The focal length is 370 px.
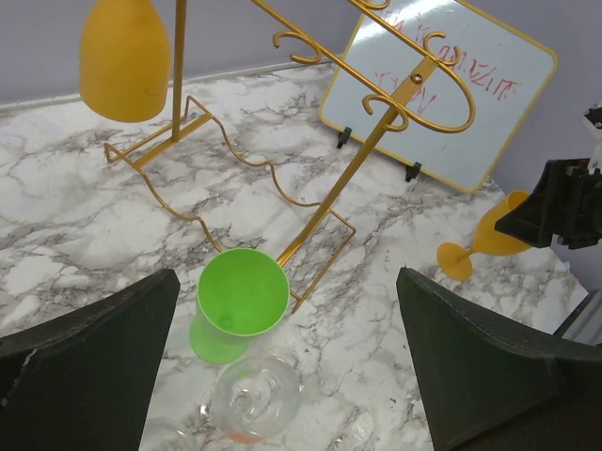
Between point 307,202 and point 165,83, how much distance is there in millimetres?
306

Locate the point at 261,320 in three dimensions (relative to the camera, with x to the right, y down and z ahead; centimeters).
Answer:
(-4.3, 9.3, 37.6)

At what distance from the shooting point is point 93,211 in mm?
487

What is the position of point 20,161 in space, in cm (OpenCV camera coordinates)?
(-37.9, -9.2, 48.7)

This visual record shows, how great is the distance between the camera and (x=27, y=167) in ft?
1.59

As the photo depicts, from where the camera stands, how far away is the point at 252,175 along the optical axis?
0.60 m

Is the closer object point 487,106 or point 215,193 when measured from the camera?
point 215,193

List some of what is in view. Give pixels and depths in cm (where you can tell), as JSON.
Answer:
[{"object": "hanging glass", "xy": [124, 55]}, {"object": "rack", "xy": [354, 160], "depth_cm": 36.5}]

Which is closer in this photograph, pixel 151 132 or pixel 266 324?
pixel 266 324

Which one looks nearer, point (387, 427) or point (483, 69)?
point (387, 427)

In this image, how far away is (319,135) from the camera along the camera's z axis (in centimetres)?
69.8

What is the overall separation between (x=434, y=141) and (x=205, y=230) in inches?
17.87

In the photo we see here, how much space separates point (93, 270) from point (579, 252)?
0.90 meters

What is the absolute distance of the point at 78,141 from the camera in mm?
529

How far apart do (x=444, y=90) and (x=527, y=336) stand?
0.68m

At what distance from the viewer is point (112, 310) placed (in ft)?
0.33

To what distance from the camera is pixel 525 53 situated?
2.087 ft

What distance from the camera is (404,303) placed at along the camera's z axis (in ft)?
0.46
